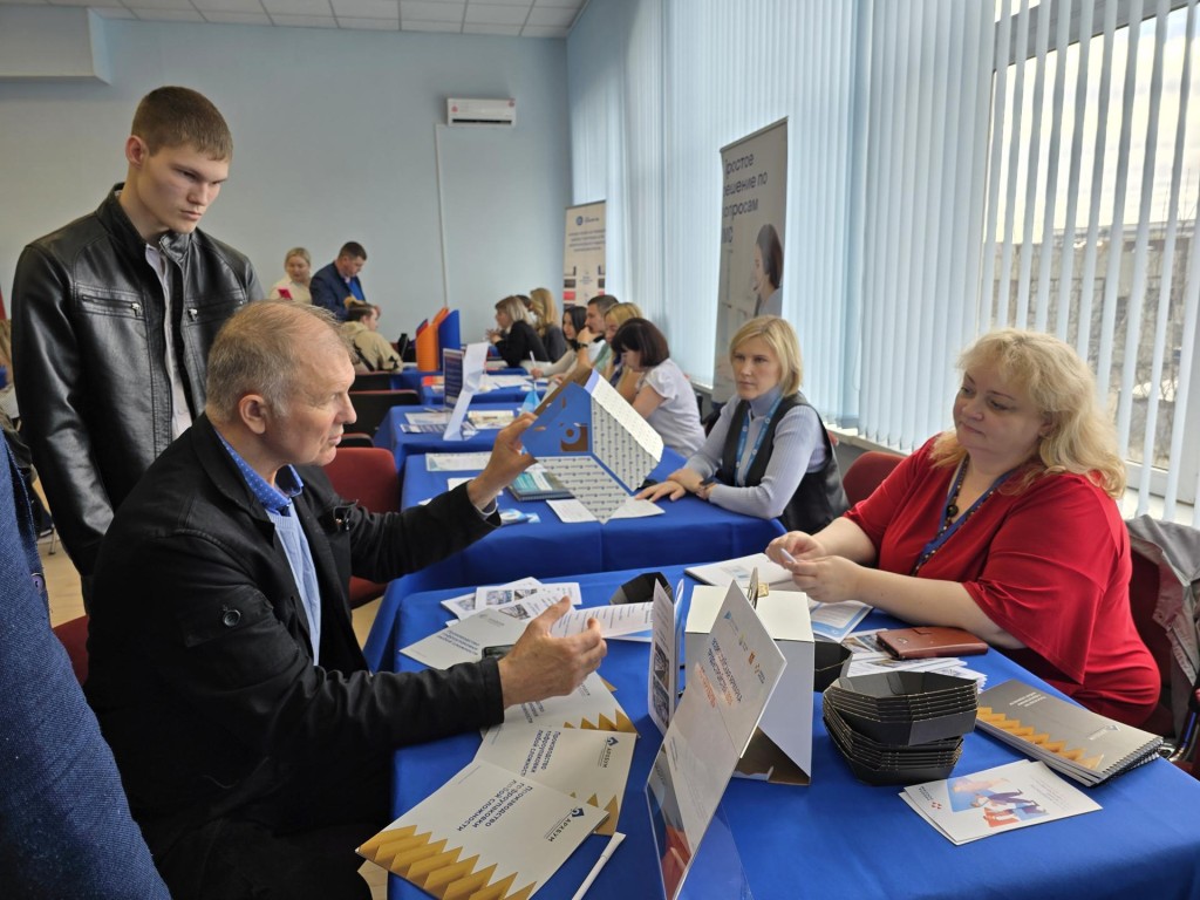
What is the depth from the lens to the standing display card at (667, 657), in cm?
103.7
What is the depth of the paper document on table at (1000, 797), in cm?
91.7
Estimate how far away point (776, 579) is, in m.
1.547
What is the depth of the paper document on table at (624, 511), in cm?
223.2
